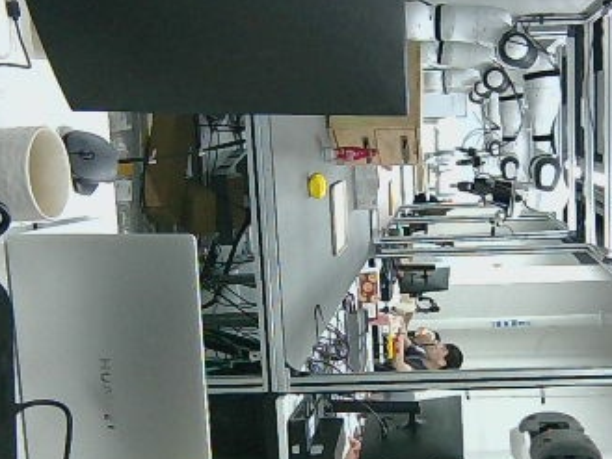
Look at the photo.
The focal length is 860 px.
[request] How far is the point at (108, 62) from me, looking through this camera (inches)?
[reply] 33.4 in
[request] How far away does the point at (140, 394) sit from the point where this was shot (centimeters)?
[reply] 87.0 cm
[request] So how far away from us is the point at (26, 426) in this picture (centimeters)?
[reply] 88.9 cm
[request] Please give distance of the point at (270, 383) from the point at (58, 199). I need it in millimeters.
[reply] 1086 mm
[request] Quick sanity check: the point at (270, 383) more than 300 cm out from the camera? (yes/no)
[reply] no
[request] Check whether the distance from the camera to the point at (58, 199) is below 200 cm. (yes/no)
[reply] yes
